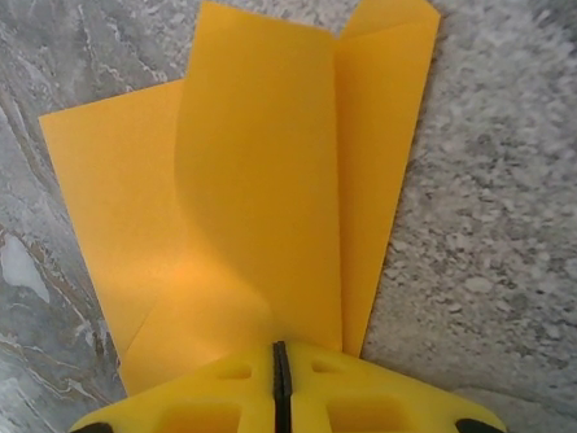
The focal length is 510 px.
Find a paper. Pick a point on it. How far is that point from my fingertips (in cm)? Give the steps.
Where the fingertips would meet: pixel (284, 367), depth ~ 9.3 cm
Paper: pixel (230, 191), depth ~ 8.6 cm
Forward = object depth - fingertip depth = 8.6 - 9.3 = -0.7 cm
Right of the fingertips ~ -0.9 cm
Down from the fingertips ~ -3.3 cm
Total distance = sqrt(forward**2 + right**2 + down**2) = sqrt((-0.7)**2 + (-0.9)**2 + (-3.3)**2) = 3.5 cm
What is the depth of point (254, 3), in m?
0.076
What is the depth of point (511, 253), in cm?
6.6
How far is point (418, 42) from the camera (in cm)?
6.4
